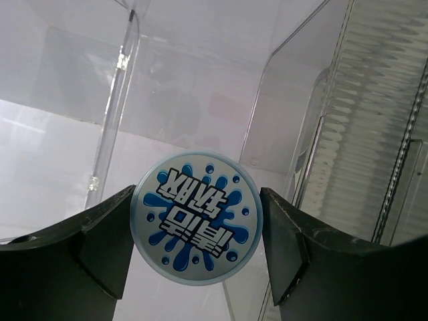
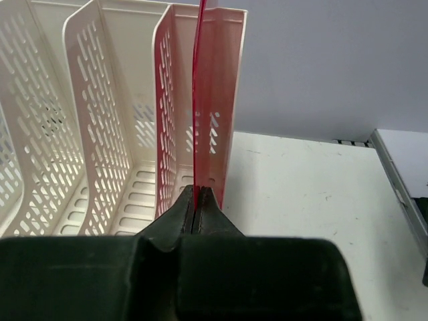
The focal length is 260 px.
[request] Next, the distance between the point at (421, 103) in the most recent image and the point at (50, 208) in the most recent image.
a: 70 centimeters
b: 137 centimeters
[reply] a
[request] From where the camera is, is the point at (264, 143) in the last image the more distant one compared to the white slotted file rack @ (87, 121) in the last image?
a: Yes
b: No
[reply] a
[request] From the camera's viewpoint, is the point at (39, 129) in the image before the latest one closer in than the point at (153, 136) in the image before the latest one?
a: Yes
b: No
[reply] b
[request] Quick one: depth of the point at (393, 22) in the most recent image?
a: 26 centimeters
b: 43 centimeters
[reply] b
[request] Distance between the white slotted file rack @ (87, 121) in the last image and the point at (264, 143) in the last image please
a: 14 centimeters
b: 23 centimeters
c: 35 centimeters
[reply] c
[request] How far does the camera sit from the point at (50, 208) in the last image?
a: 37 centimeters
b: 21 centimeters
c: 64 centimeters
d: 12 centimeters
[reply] a
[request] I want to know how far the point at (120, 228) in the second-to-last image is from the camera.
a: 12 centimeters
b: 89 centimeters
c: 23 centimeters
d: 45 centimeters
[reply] a
